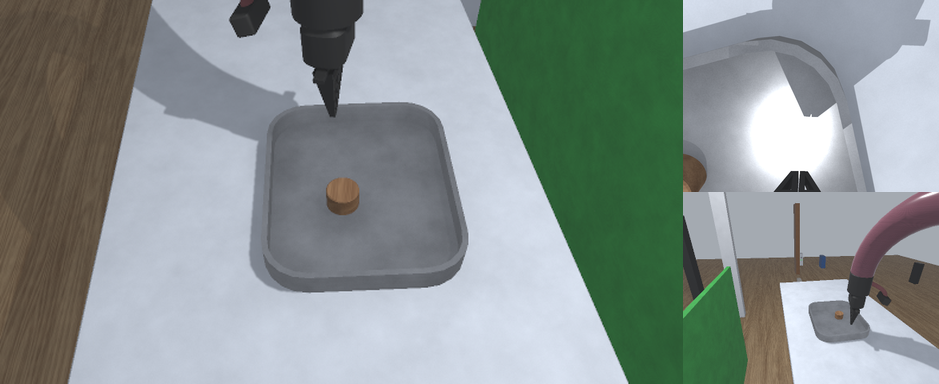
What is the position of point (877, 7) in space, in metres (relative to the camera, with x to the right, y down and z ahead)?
(0.043, -0.056, 0.137)

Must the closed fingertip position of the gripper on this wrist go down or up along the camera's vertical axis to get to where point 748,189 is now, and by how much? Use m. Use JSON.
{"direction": "down", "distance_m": 0.033}

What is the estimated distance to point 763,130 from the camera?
0.542 ft

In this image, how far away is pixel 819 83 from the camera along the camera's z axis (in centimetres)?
15.2

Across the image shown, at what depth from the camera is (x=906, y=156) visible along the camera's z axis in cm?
17.3

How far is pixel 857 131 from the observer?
16.7cm

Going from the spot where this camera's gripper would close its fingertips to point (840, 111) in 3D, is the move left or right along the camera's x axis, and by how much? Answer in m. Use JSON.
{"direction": "right", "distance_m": 0.025}

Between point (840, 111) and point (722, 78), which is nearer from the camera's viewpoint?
point (840, 111)

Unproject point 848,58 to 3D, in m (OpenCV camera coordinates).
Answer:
(0.026, -0.025, 0.149)

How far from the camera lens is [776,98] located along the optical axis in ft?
0.513

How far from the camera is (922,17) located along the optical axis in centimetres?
13.9

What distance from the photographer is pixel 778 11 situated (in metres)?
0.140

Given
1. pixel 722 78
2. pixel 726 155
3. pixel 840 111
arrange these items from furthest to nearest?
1. pixel 726 155
2. pixel 722 78
3. pixel 840 111

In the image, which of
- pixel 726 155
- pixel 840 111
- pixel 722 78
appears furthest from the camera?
pixel 726 155

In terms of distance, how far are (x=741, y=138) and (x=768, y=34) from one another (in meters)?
0.081

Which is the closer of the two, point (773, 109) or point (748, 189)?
point (773, 109)

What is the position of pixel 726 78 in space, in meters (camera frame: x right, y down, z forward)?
(-0.060, -0.012, 0.153)

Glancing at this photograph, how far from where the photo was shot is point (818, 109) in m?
0.158

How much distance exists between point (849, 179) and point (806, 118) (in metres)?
0.064

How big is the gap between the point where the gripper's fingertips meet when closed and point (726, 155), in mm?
76

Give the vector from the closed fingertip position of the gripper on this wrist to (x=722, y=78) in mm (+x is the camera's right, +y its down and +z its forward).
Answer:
(-56, -59, 25)

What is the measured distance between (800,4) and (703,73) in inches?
3.21

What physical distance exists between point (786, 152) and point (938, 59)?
0.423ft

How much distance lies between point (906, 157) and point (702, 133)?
0.162 m

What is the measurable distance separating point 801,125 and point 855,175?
0.051 m

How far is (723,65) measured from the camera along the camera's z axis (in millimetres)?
149
